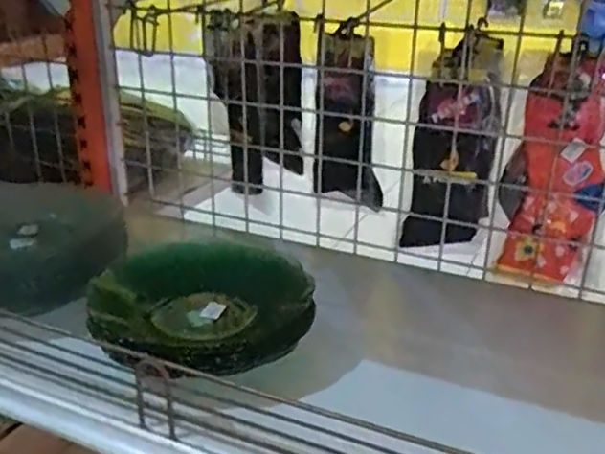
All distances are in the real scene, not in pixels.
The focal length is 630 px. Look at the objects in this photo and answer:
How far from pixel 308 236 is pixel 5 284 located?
34.6 centimetres

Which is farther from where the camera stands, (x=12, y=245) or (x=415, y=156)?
(x=415, y=156)

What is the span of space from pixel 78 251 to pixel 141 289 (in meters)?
0.095

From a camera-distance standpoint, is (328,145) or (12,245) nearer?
(12,245)

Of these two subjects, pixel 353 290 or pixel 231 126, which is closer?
pixel 353 290

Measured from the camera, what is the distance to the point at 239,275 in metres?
0.577

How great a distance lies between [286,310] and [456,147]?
27.4cm

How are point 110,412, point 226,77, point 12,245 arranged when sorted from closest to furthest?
1. point 110,412
2. point 12,245
3. point 226,77

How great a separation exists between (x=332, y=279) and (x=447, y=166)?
0.576 feet

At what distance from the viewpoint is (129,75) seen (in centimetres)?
81.8

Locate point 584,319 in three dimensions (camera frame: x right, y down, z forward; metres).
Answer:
(0.290, 0.095, 0.644)

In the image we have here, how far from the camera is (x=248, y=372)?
0.468m

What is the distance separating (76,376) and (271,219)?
36.7 cm

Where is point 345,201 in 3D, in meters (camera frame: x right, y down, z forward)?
(0.051, -0.030, 0.749)

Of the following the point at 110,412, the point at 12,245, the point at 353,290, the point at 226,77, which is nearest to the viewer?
the point at 110,412

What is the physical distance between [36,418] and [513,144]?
517mm

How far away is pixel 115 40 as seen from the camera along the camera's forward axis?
80.9cm

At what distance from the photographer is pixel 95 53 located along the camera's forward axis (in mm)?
806

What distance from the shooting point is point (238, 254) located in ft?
1.954

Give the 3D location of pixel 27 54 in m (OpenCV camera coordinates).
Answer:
(-0.521, -0.327, 1.187)

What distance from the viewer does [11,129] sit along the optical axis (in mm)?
959

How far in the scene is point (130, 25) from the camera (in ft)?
2.561

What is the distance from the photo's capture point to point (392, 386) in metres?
0.512
